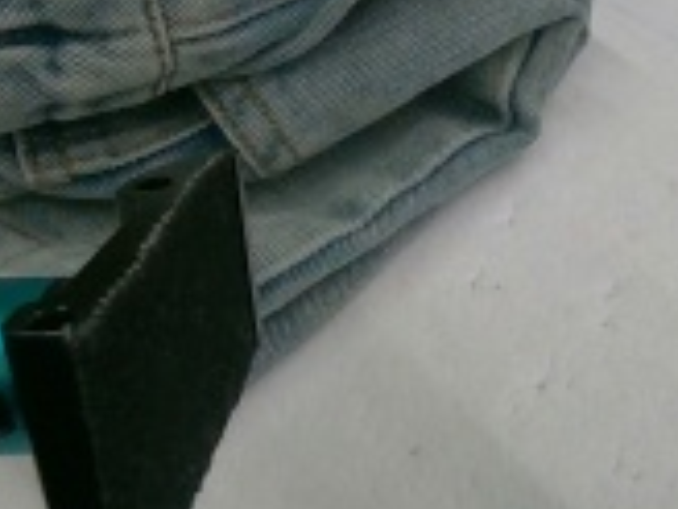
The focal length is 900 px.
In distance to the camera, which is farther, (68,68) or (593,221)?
(593,221)

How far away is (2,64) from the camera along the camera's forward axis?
0.516 feet

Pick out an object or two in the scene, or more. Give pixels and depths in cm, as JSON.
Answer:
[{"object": "folded jeans", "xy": [130, 26], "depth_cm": 16.0}]

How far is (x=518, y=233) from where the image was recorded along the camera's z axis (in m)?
0.196

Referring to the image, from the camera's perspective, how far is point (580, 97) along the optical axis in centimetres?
22.1

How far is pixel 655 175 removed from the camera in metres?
0.203

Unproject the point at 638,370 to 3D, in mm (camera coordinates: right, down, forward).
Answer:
(60, 23, 172)

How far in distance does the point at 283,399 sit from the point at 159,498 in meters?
0.088

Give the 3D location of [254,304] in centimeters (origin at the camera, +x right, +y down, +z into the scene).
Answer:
(-1.0, 0.7, 12.1)

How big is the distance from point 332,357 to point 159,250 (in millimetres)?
94

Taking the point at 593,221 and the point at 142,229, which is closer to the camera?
the point at 142,229

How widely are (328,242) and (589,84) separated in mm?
90

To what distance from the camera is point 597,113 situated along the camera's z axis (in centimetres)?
21.7

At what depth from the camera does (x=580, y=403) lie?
17.0cm

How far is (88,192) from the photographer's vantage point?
0.184m

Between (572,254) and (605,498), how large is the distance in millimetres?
56

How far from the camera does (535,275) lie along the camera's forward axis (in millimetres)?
189

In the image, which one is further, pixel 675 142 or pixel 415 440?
pixel 675 142
